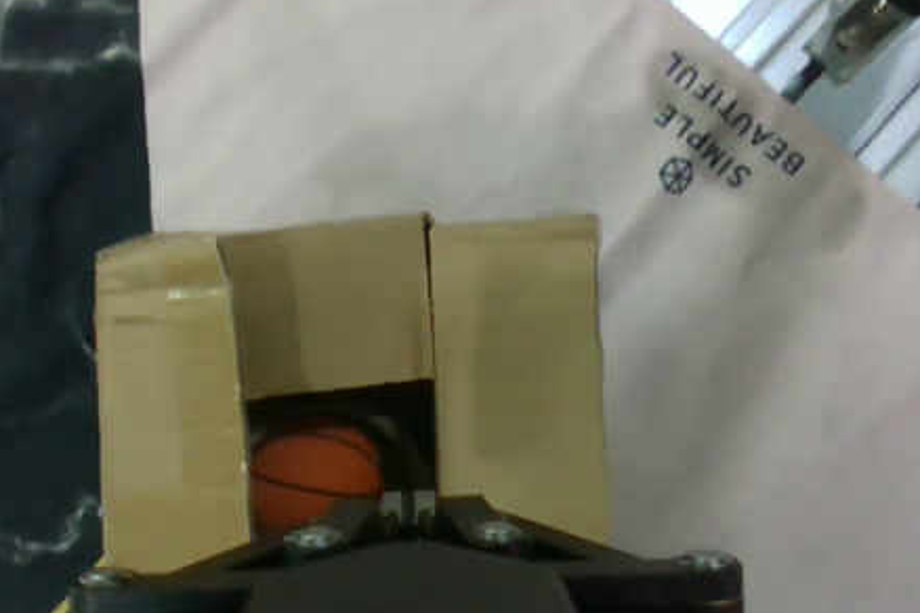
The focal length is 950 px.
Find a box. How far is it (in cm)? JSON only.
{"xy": [318, 309], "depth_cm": 32.3}
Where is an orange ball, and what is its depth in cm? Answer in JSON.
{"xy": [314, 464], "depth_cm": 39.5}
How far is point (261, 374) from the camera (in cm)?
32.3
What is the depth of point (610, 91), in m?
0.465
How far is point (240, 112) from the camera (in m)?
0.462
